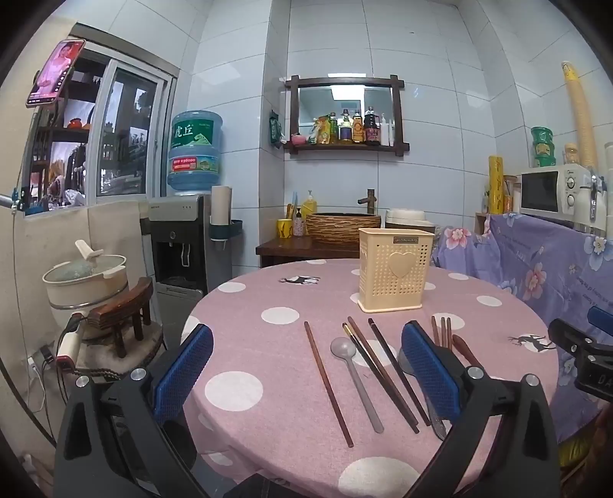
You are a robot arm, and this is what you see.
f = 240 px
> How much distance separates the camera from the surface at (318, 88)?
127.4cm
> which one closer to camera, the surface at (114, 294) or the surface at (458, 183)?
The surface at (114, 294)
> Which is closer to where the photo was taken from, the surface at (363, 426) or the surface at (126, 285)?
The surface at (363, 426)
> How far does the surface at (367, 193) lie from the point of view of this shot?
138.1cm
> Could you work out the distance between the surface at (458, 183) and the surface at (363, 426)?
154.2cm
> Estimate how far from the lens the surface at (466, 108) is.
108.5cm
